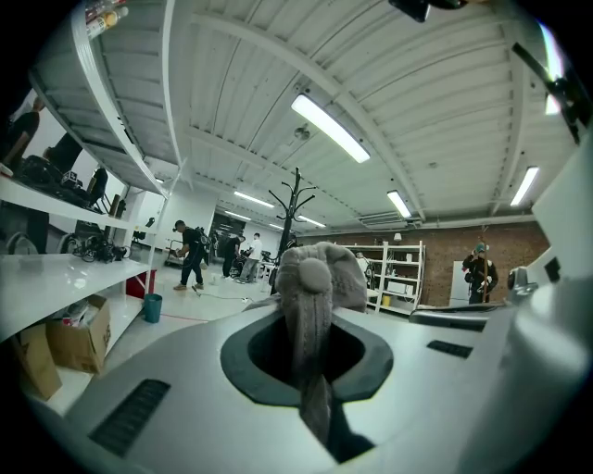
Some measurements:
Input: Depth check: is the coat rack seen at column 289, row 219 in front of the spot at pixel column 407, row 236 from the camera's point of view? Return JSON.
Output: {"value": true}
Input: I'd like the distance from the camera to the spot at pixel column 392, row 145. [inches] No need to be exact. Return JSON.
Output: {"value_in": 61}
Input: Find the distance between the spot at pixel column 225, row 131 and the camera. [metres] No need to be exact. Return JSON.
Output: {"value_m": 1.86}
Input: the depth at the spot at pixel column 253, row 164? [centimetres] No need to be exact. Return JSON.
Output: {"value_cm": 240}
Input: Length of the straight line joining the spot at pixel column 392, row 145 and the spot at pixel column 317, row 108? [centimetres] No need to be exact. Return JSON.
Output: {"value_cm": 125}
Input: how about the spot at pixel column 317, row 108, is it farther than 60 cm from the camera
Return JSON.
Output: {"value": true}
